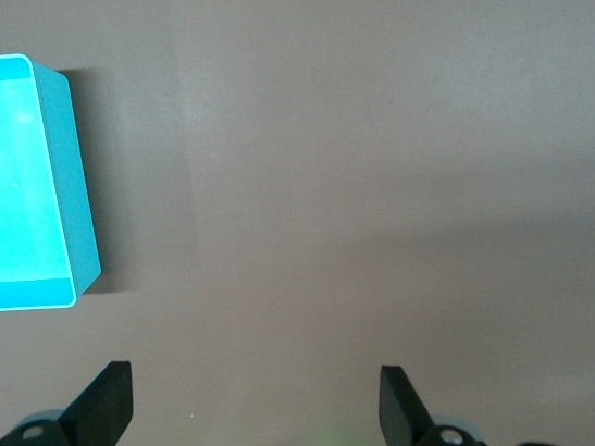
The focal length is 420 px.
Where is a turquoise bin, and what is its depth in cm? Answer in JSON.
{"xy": [12, 225], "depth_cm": 64.8}
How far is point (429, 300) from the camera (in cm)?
65.8
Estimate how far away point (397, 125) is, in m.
0.599
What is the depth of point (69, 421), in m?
0.115
